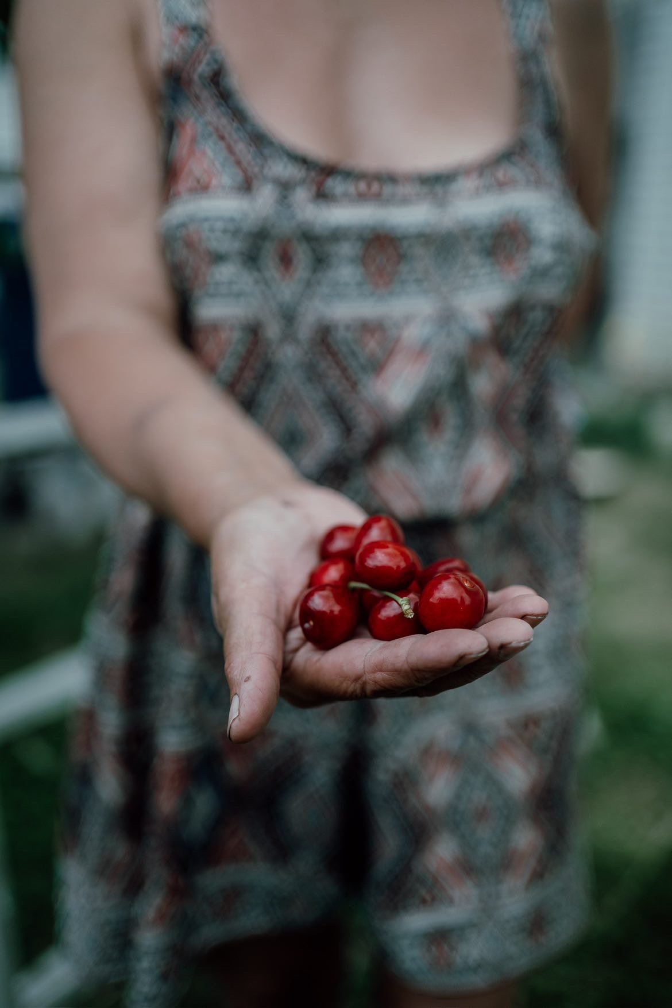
> How far is the pile of cherries located at (386, 587) located from the red cherry located at (450, 603) in centimeters? Tell me briefly.
They're about 5.2 cm apart.
> How far is the red cherry located at (450, 603) from me, looking through this camera in centimeters? Tell me briefly.
Approximately 42.7 cm.
> Distance of the pile of cherries from camera < 20 cm? Answer yes or no.
No
> The point at (159, 311): more than 100 cm from the lens or not? Answer yes or no.
No
